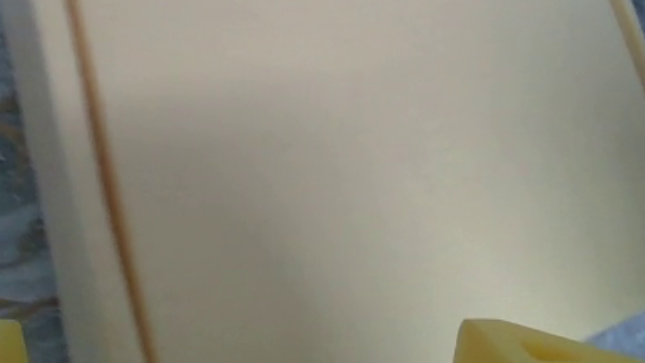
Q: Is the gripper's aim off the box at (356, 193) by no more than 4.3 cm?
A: Yes.
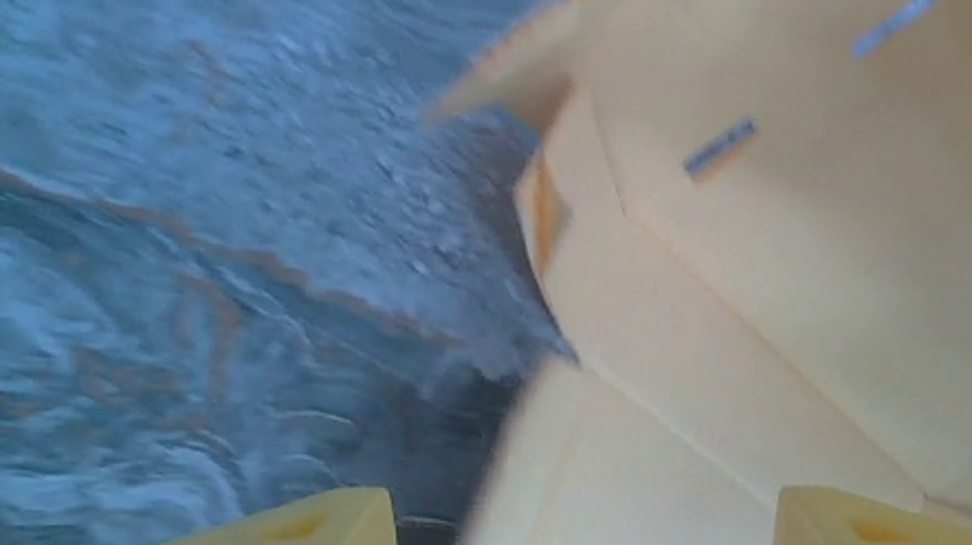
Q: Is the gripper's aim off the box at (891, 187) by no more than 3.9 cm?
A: No.
